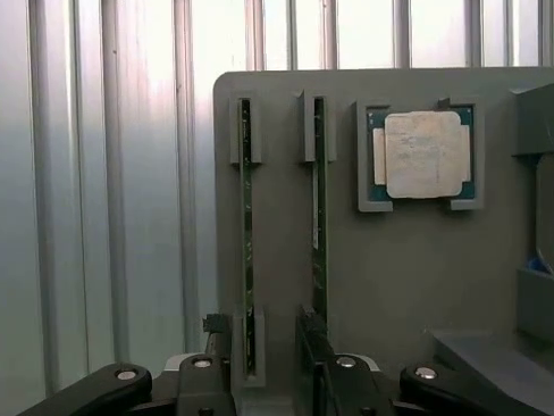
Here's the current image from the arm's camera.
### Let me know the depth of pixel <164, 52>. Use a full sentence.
Pixel <164, 52> appears at a camera distance of 23.8 centimeters.

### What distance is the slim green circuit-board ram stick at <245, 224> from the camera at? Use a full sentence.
The slim green circuit-board ram stick at <245, 224> has a depth from the camera of 23.0 centimeters.

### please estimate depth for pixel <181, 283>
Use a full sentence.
In camera coordinates, pixel <181, 283> has a depth of 24.5 centimeters.

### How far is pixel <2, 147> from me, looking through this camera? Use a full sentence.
The distance from the camera to pixel <2, 147> is 23.4 centimeters.

